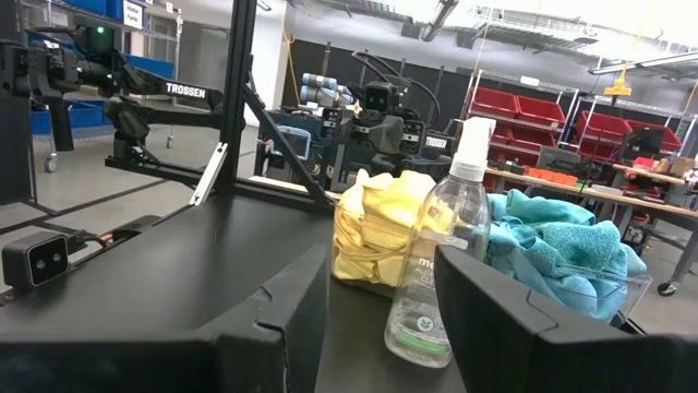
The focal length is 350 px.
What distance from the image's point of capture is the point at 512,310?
0.222ft

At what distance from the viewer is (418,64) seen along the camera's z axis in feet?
15.230

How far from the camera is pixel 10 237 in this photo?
1.864 metres

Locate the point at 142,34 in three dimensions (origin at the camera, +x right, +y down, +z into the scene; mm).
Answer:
(-2104, -1656, 3538)

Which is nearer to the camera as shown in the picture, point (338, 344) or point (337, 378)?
point (337, 378)

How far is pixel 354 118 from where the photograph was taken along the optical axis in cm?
59.5

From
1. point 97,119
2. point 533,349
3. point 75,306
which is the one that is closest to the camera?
point 533,349

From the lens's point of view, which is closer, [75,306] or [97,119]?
[75,306]

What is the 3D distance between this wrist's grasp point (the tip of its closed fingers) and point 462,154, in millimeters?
252

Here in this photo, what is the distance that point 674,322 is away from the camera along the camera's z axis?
96.48 inches

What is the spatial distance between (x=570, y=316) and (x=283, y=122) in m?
2.658

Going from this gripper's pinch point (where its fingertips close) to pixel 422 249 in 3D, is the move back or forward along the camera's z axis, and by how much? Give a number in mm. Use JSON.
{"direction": "forward", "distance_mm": 230}

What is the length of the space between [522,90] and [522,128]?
1.955 feet

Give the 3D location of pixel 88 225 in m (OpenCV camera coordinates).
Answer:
(-1.585, 0.160, 2.123)

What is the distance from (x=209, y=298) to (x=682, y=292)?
4.037 metres

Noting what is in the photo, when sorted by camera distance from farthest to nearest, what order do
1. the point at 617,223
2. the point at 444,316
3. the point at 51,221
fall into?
the point at 617,223 > the point at 51,221 > the point at 444,316

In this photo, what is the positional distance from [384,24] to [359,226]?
15.582 ft

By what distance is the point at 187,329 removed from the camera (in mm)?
348

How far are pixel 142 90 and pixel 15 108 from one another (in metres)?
2.207

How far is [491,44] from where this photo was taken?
4.594 metres

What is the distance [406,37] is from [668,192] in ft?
10.841

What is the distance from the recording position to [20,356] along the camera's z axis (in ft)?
0.110

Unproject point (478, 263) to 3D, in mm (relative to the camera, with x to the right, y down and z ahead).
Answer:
(33, 17, 92)

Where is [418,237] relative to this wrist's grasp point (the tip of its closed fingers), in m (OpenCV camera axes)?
(0.054, 0.019, 0.233)

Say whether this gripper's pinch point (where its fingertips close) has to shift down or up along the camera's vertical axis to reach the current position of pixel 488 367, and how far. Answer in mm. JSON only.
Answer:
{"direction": "down", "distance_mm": 18}

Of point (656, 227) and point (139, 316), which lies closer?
point (139, 316)

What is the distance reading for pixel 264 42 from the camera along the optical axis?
458.4 centimetres
